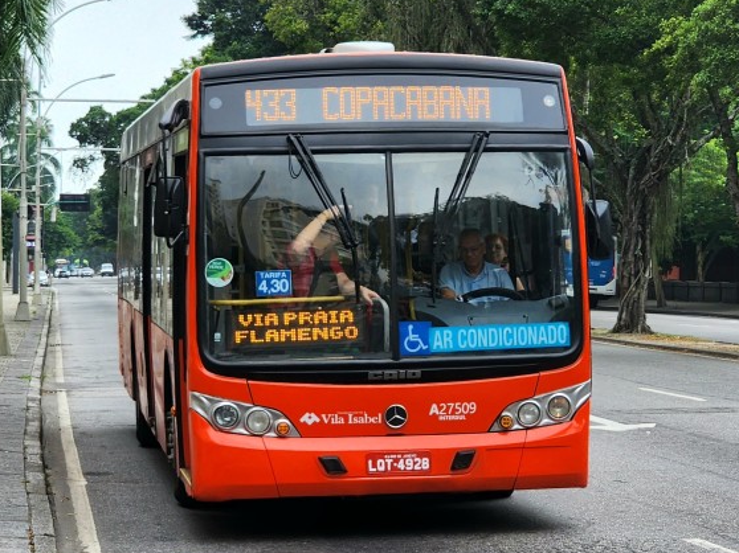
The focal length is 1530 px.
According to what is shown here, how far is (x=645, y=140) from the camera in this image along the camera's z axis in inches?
1412

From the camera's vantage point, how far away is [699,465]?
40.4 feet

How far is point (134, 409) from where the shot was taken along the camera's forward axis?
17906 mm

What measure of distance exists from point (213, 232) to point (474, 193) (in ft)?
5.18

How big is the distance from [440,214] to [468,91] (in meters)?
0.88

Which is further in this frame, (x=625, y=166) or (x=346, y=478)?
(x=625, y=166)

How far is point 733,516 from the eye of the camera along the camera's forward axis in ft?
32.1

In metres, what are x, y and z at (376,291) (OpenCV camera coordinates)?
(0.04, 0.09, 9.00)

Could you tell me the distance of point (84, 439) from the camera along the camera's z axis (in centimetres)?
1478

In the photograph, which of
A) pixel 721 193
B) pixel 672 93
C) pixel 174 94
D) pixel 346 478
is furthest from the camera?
pixel 721 193

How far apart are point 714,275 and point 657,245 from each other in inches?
967

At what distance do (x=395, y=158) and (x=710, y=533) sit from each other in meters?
2.93

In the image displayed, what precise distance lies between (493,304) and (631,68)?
882 inches

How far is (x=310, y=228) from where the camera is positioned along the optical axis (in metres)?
9.02

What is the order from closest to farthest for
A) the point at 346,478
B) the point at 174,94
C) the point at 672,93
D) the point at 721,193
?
the point at 346,478
the point at 174,94
the point at 672,93
the point at 721,193

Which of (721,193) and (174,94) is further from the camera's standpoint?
(721,193)

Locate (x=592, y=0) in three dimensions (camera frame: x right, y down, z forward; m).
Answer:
(4.33, -5.36, 29.89)

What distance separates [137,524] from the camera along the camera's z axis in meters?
9.76

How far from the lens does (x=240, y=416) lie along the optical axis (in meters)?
8.86

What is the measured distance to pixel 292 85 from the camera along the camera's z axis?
30.7ft

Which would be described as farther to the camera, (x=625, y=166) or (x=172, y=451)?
(x=625, y=166)

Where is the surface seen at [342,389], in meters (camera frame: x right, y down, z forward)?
(-0.16, 0.66, 8.88)

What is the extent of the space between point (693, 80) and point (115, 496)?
1778 centimetres
